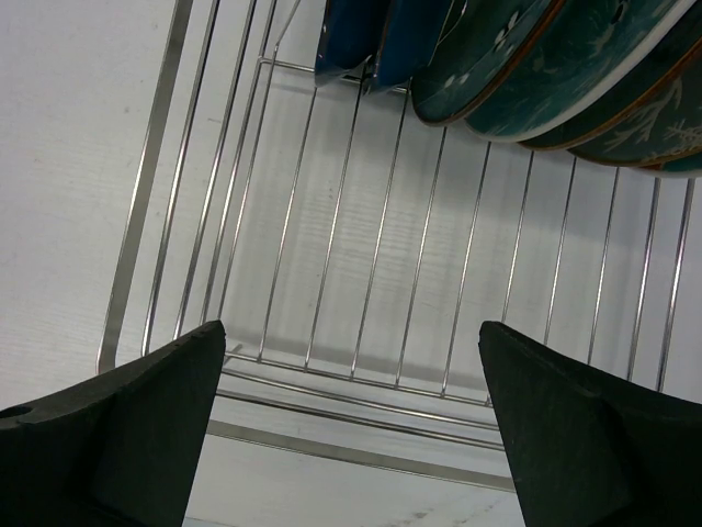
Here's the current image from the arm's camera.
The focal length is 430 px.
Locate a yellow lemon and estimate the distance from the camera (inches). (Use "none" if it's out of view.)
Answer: none
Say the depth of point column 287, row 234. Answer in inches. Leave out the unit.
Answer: 11.7
